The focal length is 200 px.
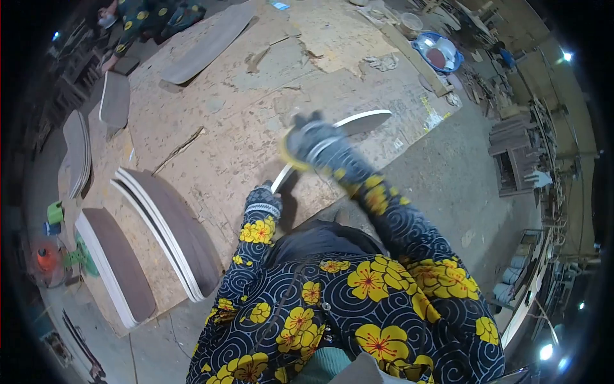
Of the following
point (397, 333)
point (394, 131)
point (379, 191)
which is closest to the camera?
point (397, 333)

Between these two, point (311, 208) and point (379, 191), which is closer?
point (379, 191)

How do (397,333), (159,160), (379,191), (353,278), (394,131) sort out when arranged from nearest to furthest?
(397,333), (353,278), (379,191), (159,160), (394,131)

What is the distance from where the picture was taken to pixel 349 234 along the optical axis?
17.86 inches

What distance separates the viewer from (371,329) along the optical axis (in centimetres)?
17.6

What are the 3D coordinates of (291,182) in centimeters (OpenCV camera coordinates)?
(-5.1, -6.2, 63.5)

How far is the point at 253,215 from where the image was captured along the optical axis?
406 millimetres

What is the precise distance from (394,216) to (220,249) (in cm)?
54.1

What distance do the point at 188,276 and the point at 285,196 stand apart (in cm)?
38.7

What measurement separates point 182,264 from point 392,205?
0.50 m

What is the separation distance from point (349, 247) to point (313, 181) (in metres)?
0.31

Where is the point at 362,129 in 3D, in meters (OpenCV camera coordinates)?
(0.203, -0.261, 0.662)

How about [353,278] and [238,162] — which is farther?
[238,162]

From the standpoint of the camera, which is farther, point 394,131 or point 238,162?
point 394,131

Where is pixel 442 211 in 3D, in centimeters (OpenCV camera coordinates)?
(130.4, 9.4, 155.7)

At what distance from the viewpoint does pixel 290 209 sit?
2.107 ft

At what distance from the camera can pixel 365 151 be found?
666mm

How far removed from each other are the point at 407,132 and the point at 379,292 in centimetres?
70.2

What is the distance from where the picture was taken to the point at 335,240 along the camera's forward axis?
416mm

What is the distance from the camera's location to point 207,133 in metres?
0.60

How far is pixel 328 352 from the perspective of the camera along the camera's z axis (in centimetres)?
16.2

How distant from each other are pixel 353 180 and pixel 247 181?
0.40 m

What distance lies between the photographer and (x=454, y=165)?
1619mm
